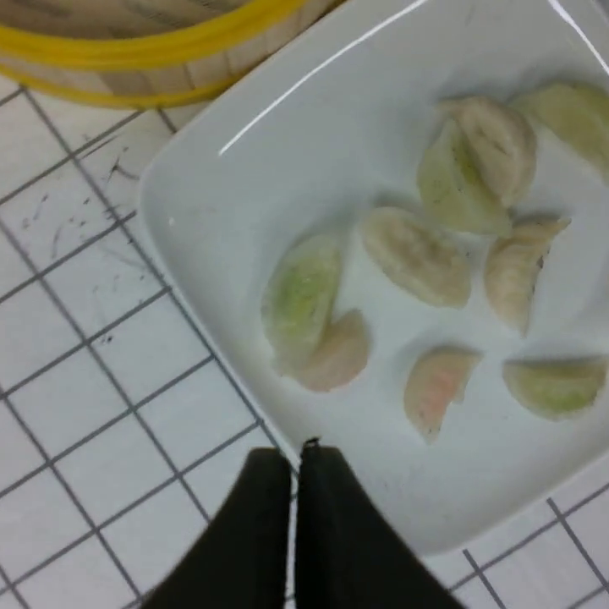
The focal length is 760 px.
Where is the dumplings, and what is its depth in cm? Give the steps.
Pixel: (415, 257)
Endpoints: (361, 220), (469, 292)
Apparent span = √((469 − 361)² + (292 − 220)²) = 130 px
True span ≈ 5.8 cm
Distance from the camera = focal length × true span / apparent span = 760 × 5.8 / 130 = 33.9 cm
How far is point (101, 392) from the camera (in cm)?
36.5
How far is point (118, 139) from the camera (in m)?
0.365
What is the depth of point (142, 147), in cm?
36.5
